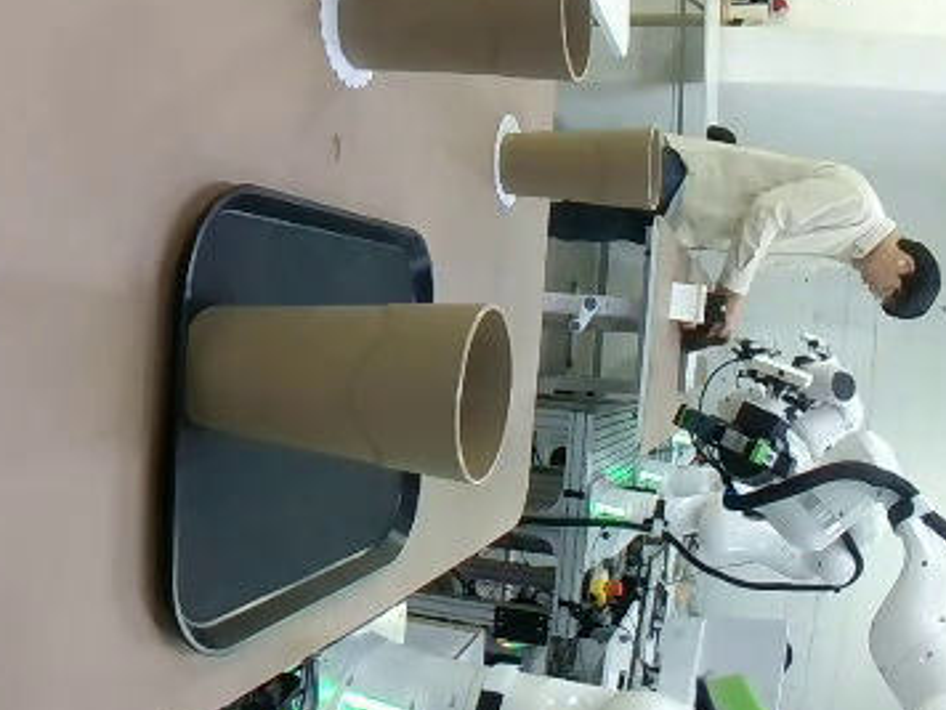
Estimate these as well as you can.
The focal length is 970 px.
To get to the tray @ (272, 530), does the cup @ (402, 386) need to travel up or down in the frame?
down
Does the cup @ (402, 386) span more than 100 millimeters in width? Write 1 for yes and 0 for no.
0
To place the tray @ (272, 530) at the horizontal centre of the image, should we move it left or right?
right
